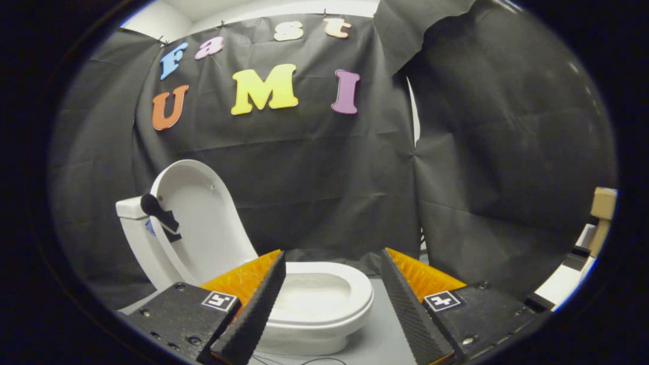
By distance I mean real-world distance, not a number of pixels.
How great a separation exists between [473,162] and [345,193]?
720 millimetres

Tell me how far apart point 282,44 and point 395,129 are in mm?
969

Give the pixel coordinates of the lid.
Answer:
[199, 222]

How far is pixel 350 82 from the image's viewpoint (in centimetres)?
99.4

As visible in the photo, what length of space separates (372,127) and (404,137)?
0.206 m

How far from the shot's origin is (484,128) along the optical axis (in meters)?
0.472

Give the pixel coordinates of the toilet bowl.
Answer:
[322,303]

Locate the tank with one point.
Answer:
(132, 208)

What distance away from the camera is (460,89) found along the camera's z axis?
1.681ft

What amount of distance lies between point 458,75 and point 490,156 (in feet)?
1.264

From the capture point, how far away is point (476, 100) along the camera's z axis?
1.510 feet

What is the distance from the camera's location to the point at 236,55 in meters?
0.873

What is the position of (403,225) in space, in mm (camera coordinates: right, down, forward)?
(460, 297, 1033)

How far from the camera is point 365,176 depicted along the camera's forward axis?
1095mm

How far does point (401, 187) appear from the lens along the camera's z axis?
3.365ft

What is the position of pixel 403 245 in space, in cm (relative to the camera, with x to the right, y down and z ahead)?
(47.4, 44.5, 103.6)

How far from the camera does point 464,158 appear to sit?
24.10 inches
